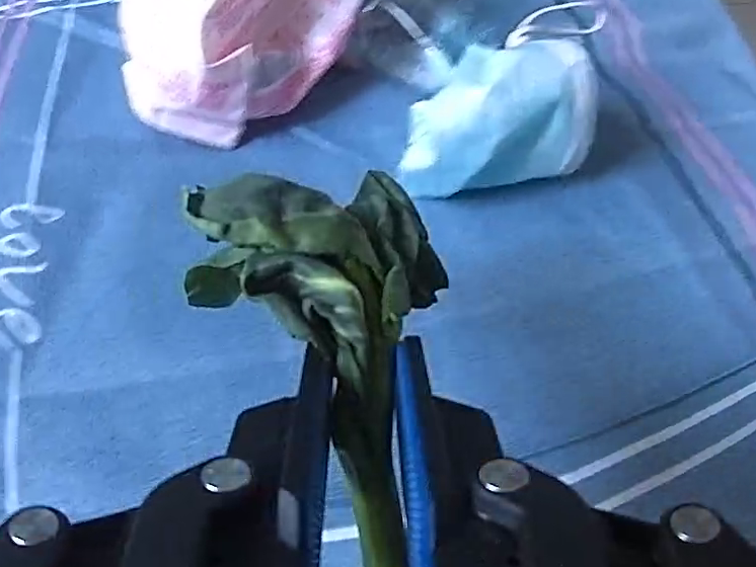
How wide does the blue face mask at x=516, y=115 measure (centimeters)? 5 centimeters
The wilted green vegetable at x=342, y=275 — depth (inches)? 5 inches
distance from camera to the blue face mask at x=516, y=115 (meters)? 0.22 meters
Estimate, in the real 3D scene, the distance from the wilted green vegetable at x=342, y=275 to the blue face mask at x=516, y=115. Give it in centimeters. 12 centimeters
